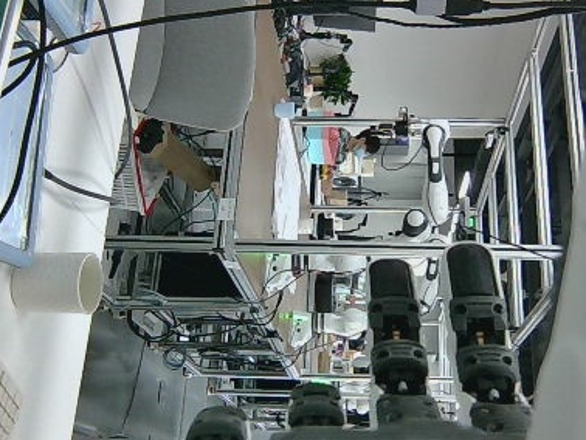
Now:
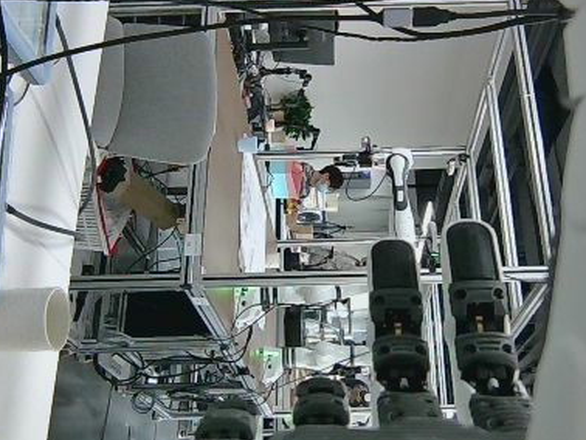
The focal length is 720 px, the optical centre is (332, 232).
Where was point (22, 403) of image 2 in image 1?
[55, 361]
